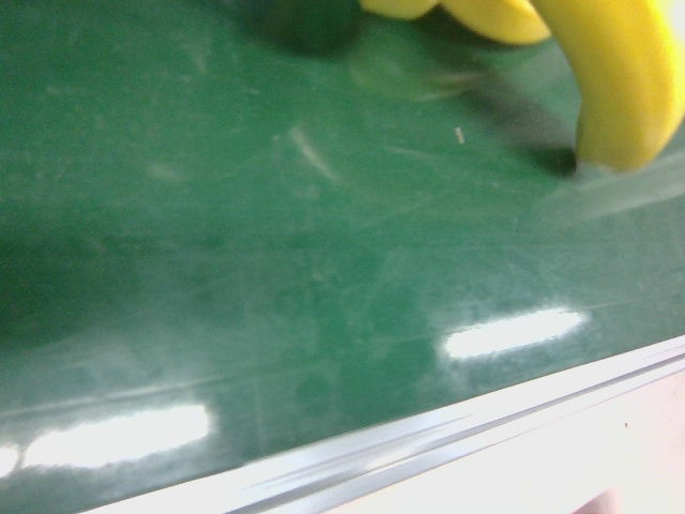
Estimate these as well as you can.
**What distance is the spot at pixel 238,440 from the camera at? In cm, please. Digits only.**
13.1

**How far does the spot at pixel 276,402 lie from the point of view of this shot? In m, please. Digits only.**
0.140

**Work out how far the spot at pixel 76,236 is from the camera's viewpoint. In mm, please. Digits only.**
119

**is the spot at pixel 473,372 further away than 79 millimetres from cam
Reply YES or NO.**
YES

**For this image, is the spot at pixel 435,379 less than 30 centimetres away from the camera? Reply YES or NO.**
YES

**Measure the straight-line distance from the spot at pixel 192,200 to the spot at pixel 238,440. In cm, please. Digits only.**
6.6

